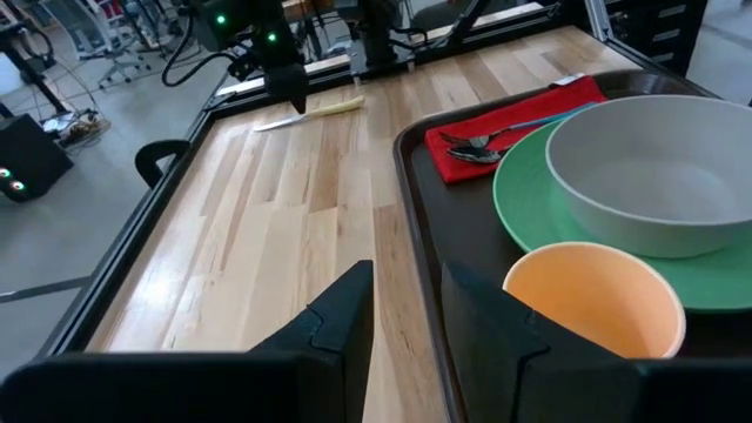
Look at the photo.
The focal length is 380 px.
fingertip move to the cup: 120 millimeters to the right / 68 millimeters down / 116 millimeters forward.
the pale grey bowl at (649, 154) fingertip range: 369 millimeters.
